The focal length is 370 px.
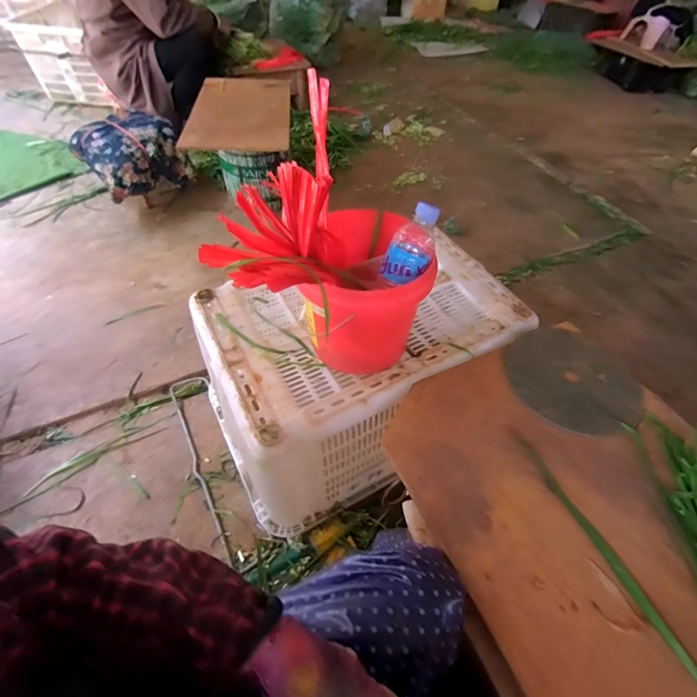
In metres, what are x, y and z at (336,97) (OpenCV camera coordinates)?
(-0.070, -1.475, 2.187)

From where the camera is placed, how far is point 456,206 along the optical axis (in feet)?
5.221

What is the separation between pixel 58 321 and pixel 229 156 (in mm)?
801

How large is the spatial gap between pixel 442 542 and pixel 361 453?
0.240 m

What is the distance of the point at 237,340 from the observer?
64.8 cm

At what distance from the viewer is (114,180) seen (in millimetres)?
1327

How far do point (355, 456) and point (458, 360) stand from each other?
249 mm

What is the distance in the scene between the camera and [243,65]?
1899 mm

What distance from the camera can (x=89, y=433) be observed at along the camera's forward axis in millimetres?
923

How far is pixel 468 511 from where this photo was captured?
46.9 centimetres

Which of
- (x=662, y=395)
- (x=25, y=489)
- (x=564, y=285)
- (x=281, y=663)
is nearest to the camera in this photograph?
(x=281, y=663)

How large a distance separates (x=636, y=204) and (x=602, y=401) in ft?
5.258

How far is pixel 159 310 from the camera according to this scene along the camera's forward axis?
1.182 meters

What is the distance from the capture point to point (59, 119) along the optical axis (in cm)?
212.2

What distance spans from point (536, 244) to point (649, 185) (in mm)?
847

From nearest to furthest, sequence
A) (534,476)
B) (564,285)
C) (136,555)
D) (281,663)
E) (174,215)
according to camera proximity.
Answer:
(281,663) → (136,555) → (534,476) → (564,285) → (174,215)

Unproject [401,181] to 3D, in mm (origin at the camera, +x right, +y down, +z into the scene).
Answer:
(245, -775, 1720)

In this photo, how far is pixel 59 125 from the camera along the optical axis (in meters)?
2.118

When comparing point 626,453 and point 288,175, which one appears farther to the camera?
point 626,453

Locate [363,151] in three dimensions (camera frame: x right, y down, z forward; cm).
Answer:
(7.7, -99.0, 186.9)

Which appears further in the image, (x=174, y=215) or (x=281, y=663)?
(x=174, y=215)

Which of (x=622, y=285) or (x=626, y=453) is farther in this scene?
(x=622, y=285)

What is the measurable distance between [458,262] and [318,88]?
1.532 feet
